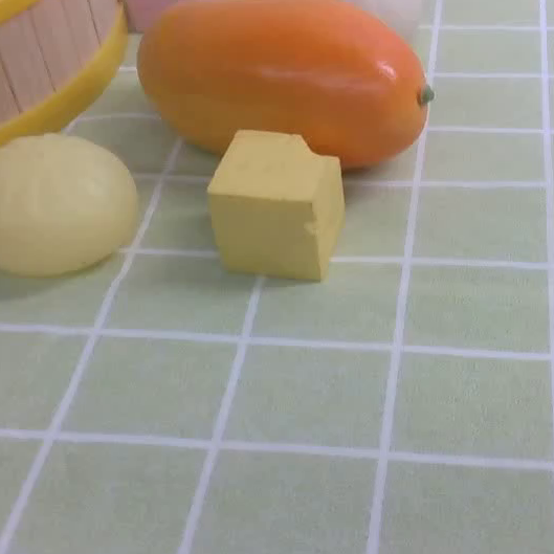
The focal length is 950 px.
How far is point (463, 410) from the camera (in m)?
0.270
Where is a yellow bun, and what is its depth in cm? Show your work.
Pixel: (47, 203)
Opposite edges: (37, 135), (61, 275)
Span in the image = √((61 - 37)² + (275 - 135)²) = 142 px
Actual span ≈ 4.8 cm
Depth = focal length × actual span / span in the image = 950 × 4.8 / 142 = 32.1 cm
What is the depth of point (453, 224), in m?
0.324
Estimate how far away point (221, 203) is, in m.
0.299
